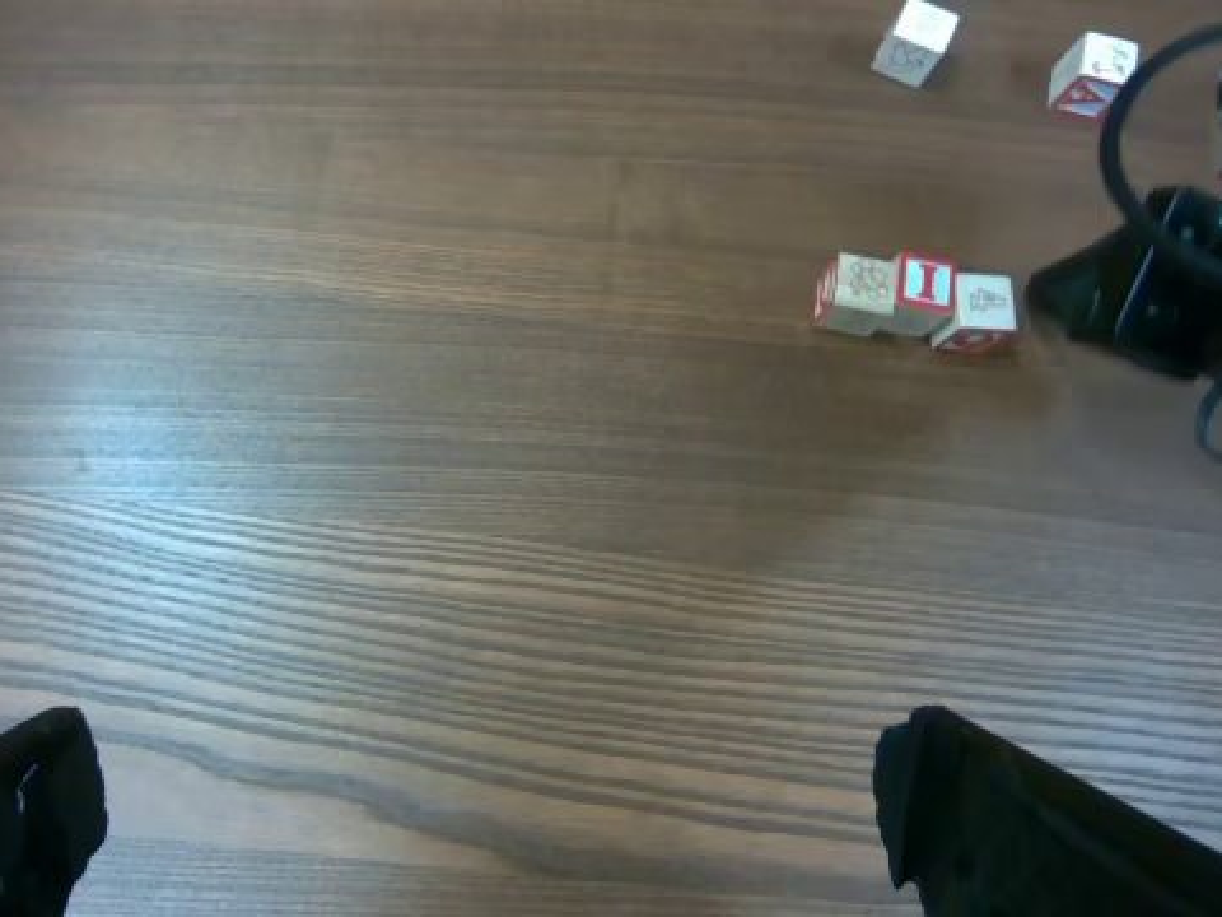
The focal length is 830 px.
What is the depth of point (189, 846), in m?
0.366
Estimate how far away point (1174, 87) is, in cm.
48.8
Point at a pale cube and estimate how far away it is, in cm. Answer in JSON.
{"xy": [1098, 64], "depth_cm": 45.5}
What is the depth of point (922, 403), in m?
0.430
